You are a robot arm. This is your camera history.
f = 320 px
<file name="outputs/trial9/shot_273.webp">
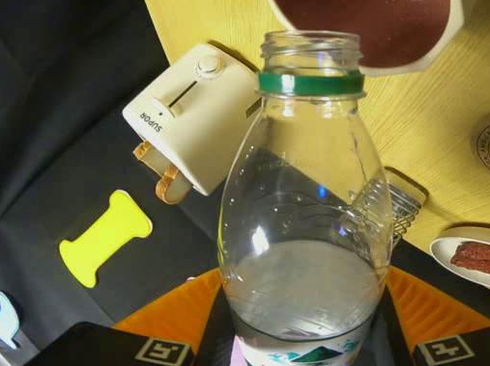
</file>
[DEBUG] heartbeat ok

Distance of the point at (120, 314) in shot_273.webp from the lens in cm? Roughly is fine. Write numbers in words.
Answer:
sixty-six centimetres
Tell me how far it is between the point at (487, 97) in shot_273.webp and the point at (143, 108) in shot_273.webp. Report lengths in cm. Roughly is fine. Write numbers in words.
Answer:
thirty-seven centimetres
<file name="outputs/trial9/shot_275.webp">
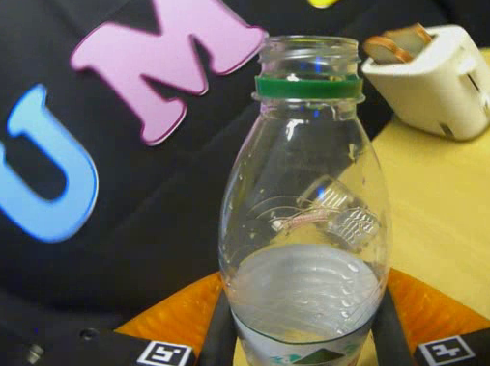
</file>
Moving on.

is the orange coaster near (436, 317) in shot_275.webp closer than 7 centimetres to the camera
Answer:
no
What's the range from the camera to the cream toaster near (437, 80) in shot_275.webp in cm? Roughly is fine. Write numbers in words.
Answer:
thirty-five centimetres
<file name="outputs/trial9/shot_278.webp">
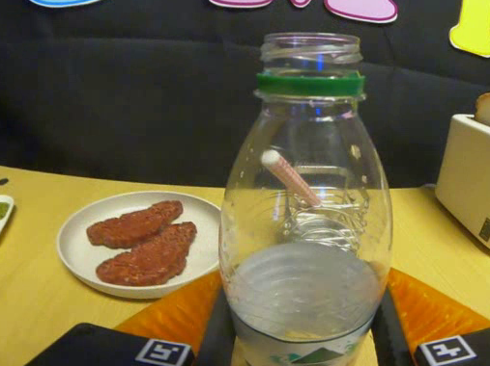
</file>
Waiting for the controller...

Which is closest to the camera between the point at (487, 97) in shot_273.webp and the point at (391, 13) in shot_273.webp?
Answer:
the point at (391, 13) in shot_273.webp
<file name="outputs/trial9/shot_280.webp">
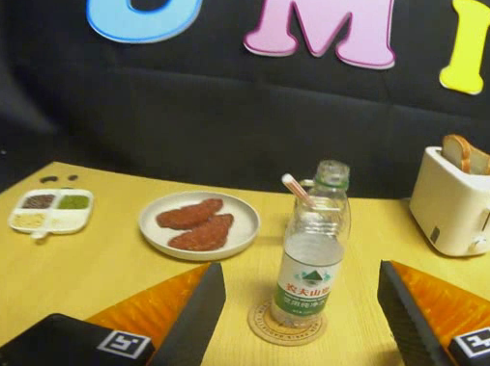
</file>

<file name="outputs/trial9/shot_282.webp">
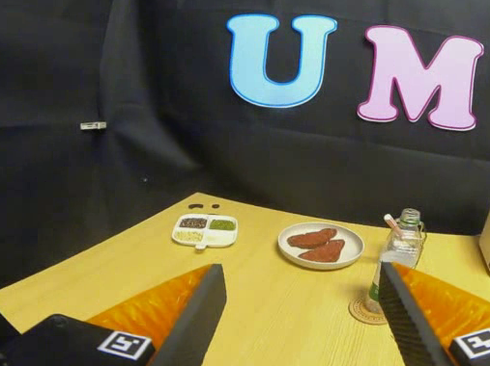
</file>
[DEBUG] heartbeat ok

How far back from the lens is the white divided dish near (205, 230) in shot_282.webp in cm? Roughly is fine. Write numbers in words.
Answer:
seventy-six centimetres
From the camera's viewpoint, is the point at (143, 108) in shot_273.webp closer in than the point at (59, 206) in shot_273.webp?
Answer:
yes
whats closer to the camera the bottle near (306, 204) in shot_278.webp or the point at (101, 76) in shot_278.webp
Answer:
the bottle near (306, 204) in shot_278.webp
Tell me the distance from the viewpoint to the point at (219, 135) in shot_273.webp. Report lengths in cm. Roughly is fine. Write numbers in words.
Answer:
thirty-nine centimetres
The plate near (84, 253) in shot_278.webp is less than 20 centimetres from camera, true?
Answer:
no
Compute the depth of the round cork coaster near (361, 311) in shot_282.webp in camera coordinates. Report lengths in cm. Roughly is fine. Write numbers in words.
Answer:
forty-seven centimetres
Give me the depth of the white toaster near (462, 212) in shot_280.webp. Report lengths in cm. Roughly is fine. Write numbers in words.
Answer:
forty centimetres
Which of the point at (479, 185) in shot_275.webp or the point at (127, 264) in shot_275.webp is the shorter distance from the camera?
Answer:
the point at (479, 185) in shot_275.webp
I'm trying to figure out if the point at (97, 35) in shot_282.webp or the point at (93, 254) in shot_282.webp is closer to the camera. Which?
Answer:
the point at (93, 254) in shot_282.webp
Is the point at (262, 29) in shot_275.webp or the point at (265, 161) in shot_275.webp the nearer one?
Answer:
the point at (265, 161) in shot_275.webp
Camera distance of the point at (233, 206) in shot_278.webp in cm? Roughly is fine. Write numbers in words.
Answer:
ten centimetres
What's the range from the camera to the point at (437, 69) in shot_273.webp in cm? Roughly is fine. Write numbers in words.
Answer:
twenty centimetres
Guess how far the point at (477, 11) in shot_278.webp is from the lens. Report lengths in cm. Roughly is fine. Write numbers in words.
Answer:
forty-six centimetres
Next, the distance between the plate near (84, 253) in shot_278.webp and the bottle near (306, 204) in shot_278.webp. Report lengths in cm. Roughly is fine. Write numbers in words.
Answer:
thirty-one centimetres
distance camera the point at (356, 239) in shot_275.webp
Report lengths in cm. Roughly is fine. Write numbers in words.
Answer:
nine centimetres
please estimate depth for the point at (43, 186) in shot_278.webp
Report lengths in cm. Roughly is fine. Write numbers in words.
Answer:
forty-seven centimetres
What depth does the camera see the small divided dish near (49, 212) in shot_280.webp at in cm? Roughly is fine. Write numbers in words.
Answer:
forty-nine centimetres
